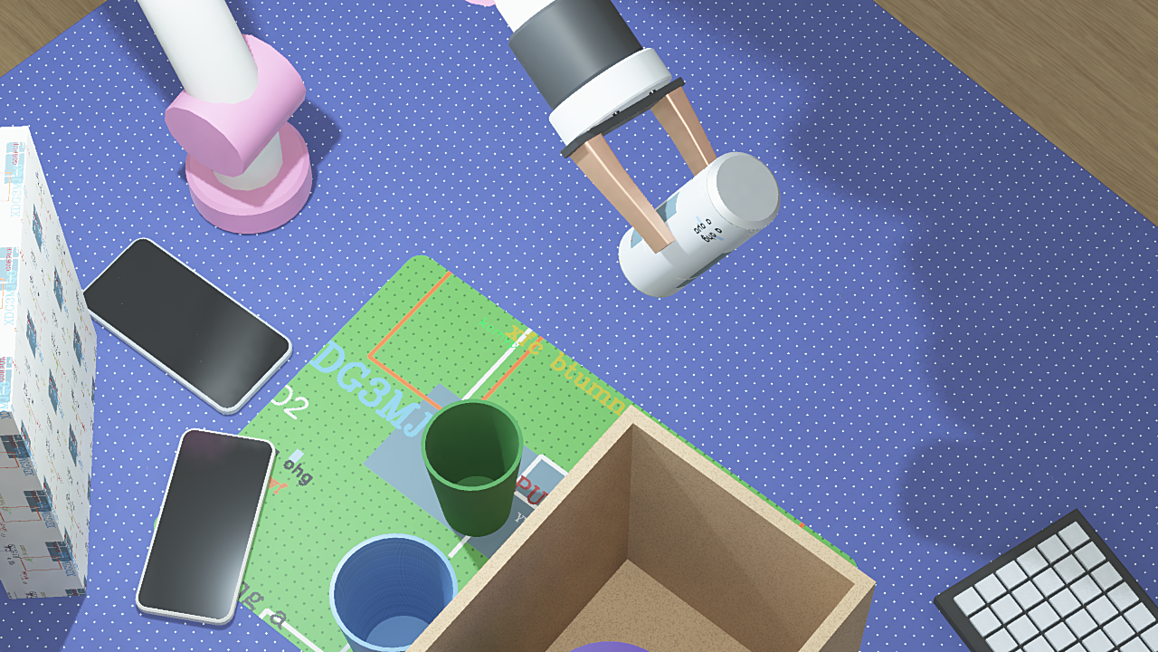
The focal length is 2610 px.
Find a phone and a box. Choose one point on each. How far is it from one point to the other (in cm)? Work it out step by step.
Phone: pixel (186, 326), depth ≈ 199.5 cm
Box: pixel (42, 388), depth ≈ 175.4 cm
Gap across the image ≈ 7.4 cm
Depth gap = 199.5 − 175.4 = 24.1 cm
Distance = √(gap across the image² + depth gap²) = √(7.4² + 24.1²) = 25.2 cm
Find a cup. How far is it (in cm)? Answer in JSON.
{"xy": [390, 591], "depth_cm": 185.3}
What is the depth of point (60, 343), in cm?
183.3
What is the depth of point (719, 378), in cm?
198.2
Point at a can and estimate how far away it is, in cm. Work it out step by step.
Location: (703, 224)
Opposite edges: (673, 193), (724, 257)
Span in pixels = √((724 − 673)² + (257 − 193)²) = 82 px
True span ≈ 5.2 cm
Distance from the camera = focal length × true span / span in pixels = 2610 × 5.2 / 82 = 165.5 cm
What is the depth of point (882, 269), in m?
2.03
